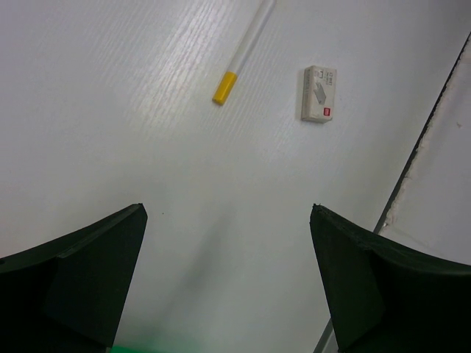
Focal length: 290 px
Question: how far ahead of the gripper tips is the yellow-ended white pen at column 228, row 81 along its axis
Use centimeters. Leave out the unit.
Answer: 16.9

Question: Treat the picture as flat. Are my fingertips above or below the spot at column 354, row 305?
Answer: Above

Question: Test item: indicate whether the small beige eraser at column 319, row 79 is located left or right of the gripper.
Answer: right

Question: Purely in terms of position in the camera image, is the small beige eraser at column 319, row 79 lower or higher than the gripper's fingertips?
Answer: Higher

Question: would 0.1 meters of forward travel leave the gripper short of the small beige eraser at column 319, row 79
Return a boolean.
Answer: True

